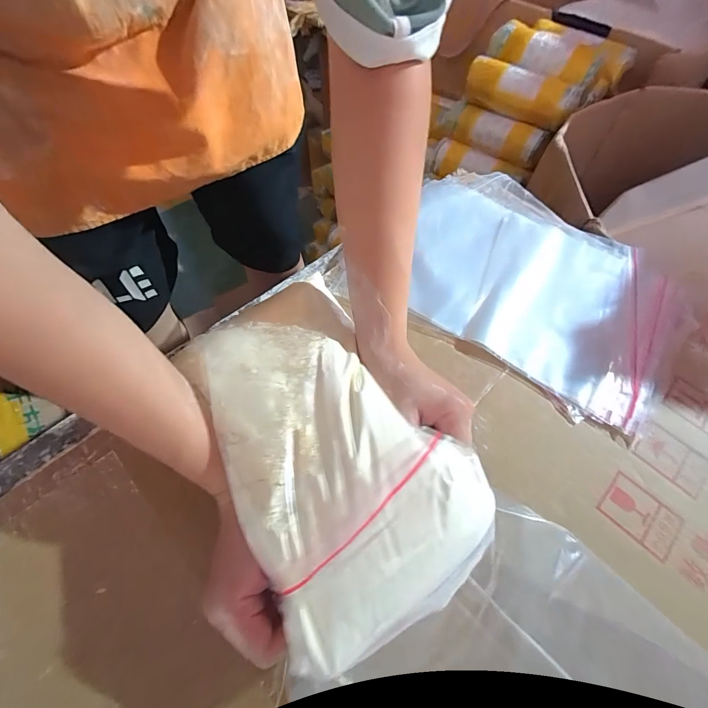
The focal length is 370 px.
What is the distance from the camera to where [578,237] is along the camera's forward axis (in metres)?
0.49

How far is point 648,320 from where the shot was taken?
423mm

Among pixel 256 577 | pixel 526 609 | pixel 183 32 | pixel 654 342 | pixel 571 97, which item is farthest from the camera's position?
pixel 571 97

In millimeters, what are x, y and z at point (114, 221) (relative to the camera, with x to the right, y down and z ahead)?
(-292, -162, 445)

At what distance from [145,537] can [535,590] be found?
0.32 metres

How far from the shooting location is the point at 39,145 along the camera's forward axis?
351mm

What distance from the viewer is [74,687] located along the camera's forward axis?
260 mm

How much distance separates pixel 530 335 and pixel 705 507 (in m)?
0.22

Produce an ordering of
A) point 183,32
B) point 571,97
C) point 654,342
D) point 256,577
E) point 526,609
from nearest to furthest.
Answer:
1. point 256,577
2. point 526,609
3. point 183,32
4. point 654,342
5. point 571,97

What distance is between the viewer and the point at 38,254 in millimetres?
258

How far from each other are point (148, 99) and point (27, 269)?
0.781 feet

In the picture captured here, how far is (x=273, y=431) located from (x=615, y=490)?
318mm

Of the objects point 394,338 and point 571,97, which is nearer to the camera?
point 394,338

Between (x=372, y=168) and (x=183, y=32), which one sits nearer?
(x=372, y=168)

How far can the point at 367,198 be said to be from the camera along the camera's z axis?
290 millimetres

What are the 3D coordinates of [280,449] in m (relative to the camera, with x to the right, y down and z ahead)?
(-0.051, 0.065, 0.251)

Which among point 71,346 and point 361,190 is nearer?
point 71,346

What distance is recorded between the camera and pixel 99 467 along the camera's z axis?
1.098 feet

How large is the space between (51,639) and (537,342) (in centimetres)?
50.4

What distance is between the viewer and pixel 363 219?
294 millimetres

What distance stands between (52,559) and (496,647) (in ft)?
1.19

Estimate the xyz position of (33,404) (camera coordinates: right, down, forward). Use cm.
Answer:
(-56.8, 8.9, 64.7)

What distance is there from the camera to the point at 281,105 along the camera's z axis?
0.45 meters
